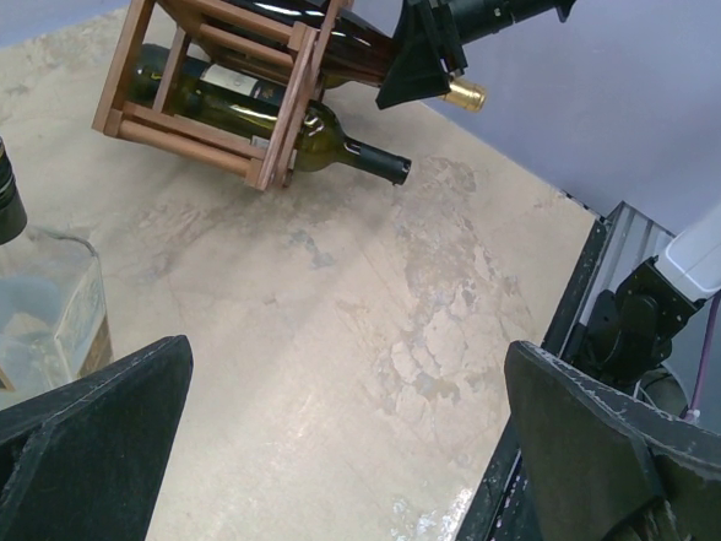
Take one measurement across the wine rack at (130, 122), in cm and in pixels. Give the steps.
Actual span: about 14.2 cm
Edges: (126, 16), (321, 81)
Span in the image = sqrt((321 - 126)^2 + (81 - 16)^2) = 206 px
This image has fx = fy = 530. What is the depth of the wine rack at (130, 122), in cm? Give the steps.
Distance = focal length * actual span / span in the image = 530 * 14.2 / 206 = 36.5 cm
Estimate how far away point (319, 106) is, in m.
0.552
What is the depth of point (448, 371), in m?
0.531
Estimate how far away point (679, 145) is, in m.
0.698
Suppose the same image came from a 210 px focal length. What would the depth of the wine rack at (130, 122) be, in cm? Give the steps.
Distance = focal length * actual span / span in the image = 210 * 14.2 / 206 = 14.5 cm
